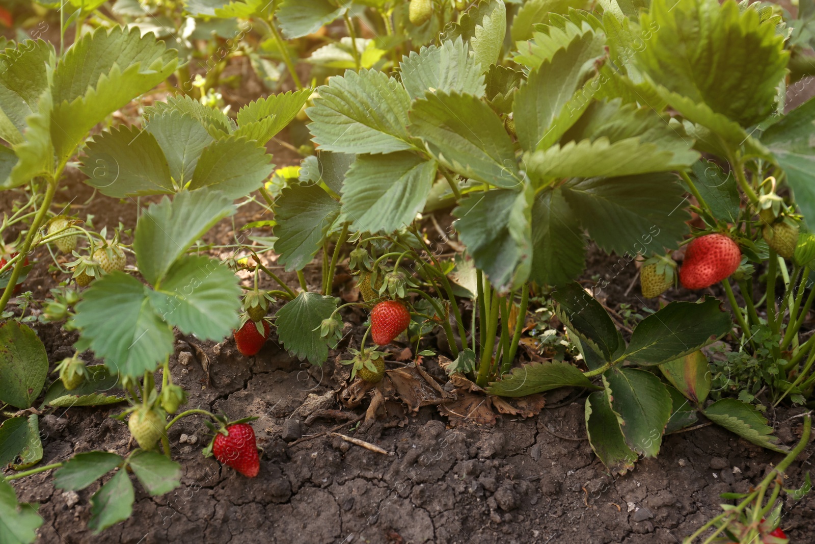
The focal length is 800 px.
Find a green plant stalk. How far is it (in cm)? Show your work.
Pixel: (446, 289)
Edges: (415, 231), (463, 348)
Apparent span = √((463 − 415)² + (348 − 231)²) = 126 px
Actual span ≈ 7.3 cm
Depth = focal length × actual span ÷ apparent span = 800 × 7.3 ÷ 126 = 46.3 cm
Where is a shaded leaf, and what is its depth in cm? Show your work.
Pixel: (539, 379)
Edges: (487, 387), (587, 378)
Apparent span = √((587 − 487)² + (387 − 378)²) = 100 px
Actual span ≈ 5.5 cm
Depth = focal length × actual span ÷ apparent span = 800 × 5.5 ÷ 100 = 44.0 cm
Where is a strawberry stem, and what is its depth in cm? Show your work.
Pixel: (189, 413)
Edges: (165, 425), (214, 413)
Apparent span = √((214 − 165)² + (425 − 413)²) = 50 px
Actual span ≈ 2.5 cm
Depth = focal length × actual span ÷ apparent span = 800 × 2.5 ÷ 50 = 40.0 cm
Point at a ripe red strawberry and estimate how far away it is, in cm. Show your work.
Pixel: (709, 261)
Edges: (680, 281), (735, 242)
Apparent span = √((735 − 680)² + (281 − 242)²) = 67 px
Actual span ≈ 3.4 cm
Depth = focal length × actual span ÷ apparent span = 800 × 3.4 ÷ 67 = 40.6 cm
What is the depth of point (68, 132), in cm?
38.8
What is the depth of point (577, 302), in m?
0.442
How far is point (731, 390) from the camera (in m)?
0.477
